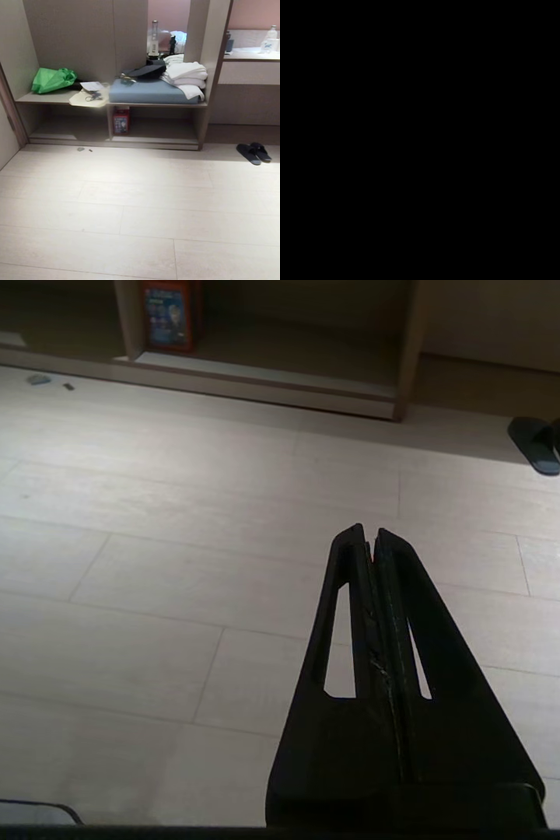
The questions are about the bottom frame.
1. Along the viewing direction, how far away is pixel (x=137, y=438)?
4.5 ft
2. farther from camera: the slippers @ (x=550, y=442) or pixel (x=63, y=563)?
the slippers @ (x=550, y=442)
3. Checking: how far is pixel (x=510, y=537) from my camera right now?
3.7 ft
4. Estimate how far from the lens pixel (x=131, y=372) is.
5.0 ft
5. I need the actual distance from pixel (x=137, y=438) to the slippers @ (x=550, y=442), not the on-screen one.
3.8 ft
